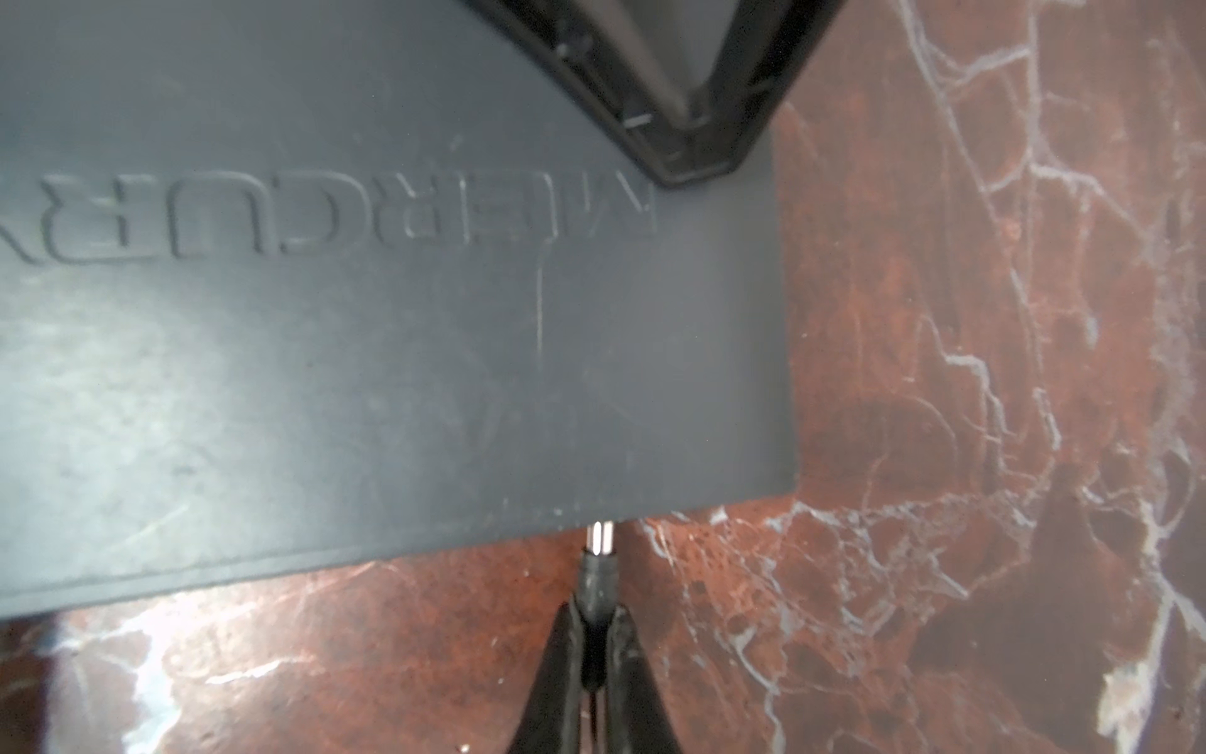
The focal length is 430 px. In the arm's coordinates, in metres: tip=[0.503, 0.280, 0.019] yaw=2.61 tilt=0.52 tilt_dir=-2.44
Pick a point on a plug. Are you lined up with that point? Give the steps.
Plug: pixel (600, 551)
Going straight down, the gripper lands at: (578, 610)
Error right in the picture ~ 0.002 m
Error up in the picture ~ 0.018 m
Picture right, in the arm's axes = (cos(yaw), sin(yaw)) = (cos(2.61), sin(2.61)) = (-0.862, 0.507)
Picture up, in the arm's axes = (-sin(yaw), cos(yaw)) = (-0.507, -0.862)
Move = error right * picture right + error up * picture up = 0.002 * (-0.862, 0.507) + 0.018 * (-0.507, -0.862) = (-0.011, -0.015) m
Target = tip + move = (0.503, 0.280) + (-0.011, -0.015) = (0.492, 0.265) m
Length of the move = sqrt((-0.011)**2 + (-0.015)**2) = 0.019 m
Lined up (within 0.02 m)? 0.019 < 0.02, so yes
